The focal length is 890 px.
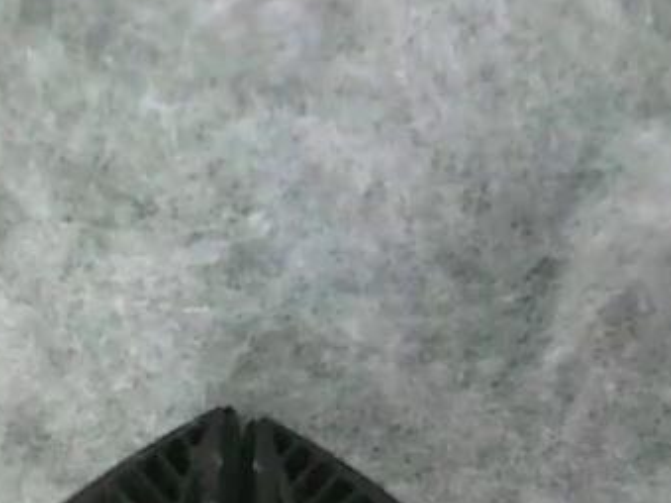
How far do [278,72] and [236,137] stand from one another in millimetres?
10

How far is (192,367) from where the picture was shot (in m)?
0.120

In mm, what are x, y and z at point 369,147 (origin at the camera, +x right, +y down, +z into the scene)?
(4, -14, 120)

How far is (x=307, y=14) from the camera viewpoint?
0.117 m

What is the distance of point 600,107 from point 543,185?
13 mm

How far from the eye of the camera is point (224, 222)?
119 mm

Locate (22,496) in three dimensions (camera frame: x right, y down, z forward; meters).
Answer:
(-0.043, 0.033, 0.119)

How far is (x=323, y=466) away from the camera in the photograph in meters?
0.112

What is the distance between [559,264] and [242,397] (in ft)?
0.155

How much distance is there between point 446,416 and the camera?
12.5 centimetres

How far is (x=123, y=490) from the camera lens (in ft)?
0.346

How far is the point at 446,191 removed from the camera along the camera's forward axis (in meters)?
0.121

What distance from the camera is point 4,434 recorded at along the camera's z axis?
118mm

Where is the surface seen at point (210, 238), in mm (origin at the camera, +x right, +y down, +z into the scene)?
(-17, -2, 119)

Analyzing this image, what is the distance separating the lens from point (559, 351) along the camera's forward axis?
125 mm

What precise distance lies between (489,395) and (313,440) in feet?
0.084

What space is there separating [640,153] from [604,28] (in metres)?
0.017
